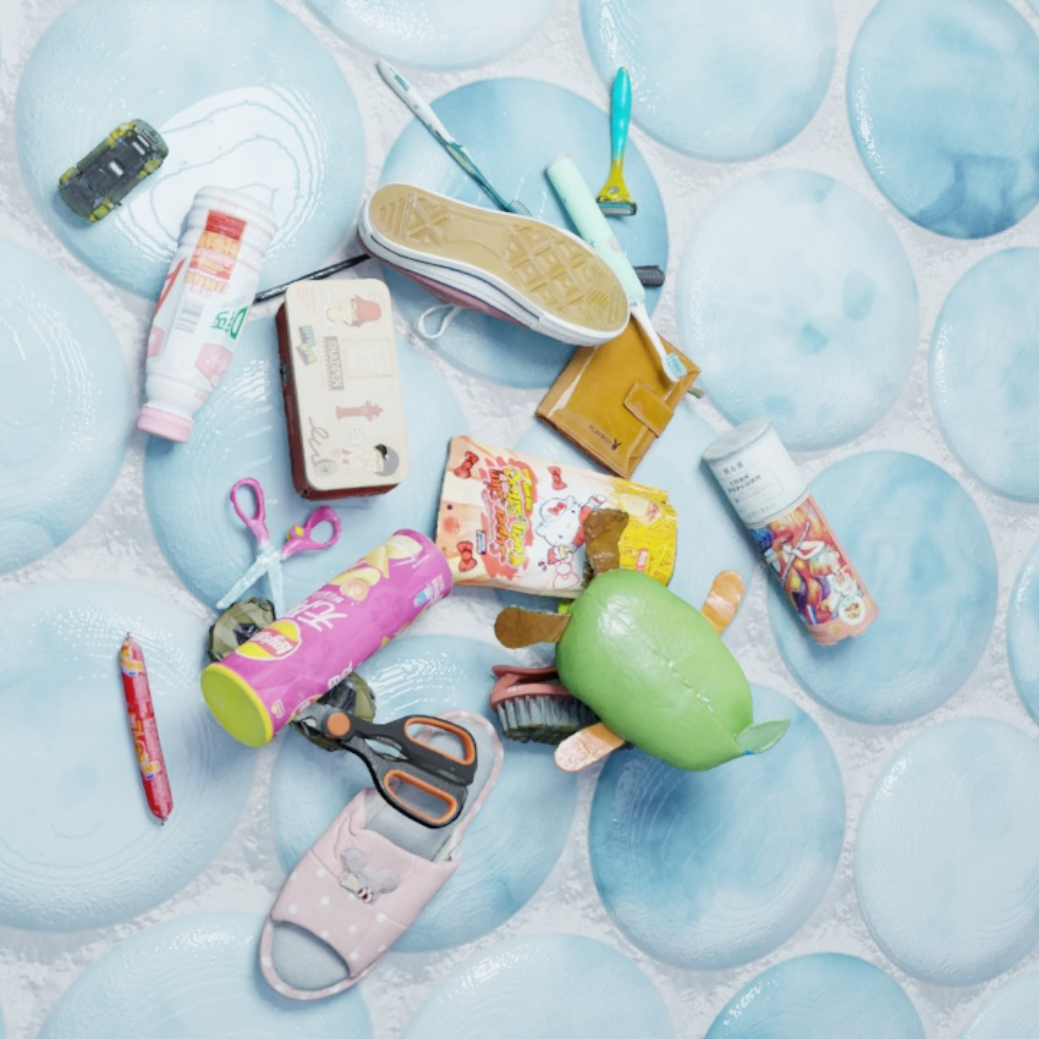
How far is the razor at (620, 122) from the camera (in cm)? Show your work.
Edges: (619, 67), (625, 217)
Actual span across the line of sight ≈ 13.5 cm
Apparent span = √((625 − 619)² + (217 − 67)²) = 150 px
Focal length ≈ 1320 px
Depth = focal length × actual span ÷ apparent span = 1320 × 13.5 ÷ 150 = 118.8 cm
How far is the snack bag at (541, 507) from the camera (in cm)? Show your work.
Edges: (438, 507), (676, 541)
Actual span across the line of sight ≈ 20.7 cm
Apparent span = √((676 − 438)² + (541 − 507)²) = 240 px
Depth = focal length × actual span ÷ apparent span = 1320 × 20.7 ÷ 240 = 113.8 cm
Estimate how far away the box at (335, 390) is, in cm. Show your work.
Edges: (328, 279), (353, 497)
Actual span across the line of sight ≈ 17.8 cm
Apparent span = √((353 − 328)² + (497 − 279)²) = 219 px
Depth = focal length × actual span ÷ apparent span = 1320 × 17.8 ÷ 219 = 107.3 cm
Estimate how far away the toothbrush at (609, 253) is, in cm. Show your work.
Edges: (555, 161), (678, 381)
Actual span across the line of sight ≈ 22.3 cm
Apparent span = √((678 − 555)² + (381 − 161)²) = 252 px
Depth = focal length × actual span ÷ apparent span = 1320 × 22.3 ÷ 252 = 116.8 cm
